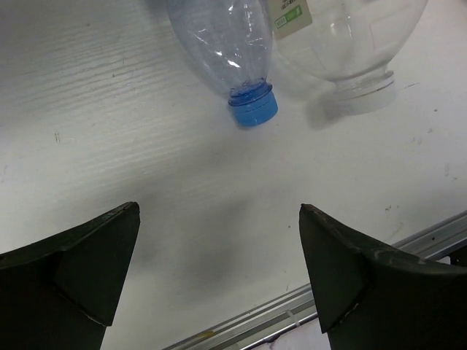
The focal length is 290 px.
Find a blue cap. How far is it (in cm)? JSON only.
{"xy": [252, 109], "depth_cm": 20.2}
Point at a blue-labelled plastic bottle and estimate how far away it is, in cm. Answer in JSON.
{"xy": [226, 34], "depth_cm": 20.5}
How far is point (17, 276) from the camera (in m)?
0.07
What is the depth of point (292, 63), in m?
0.23
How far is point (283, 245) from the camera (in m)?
0.27
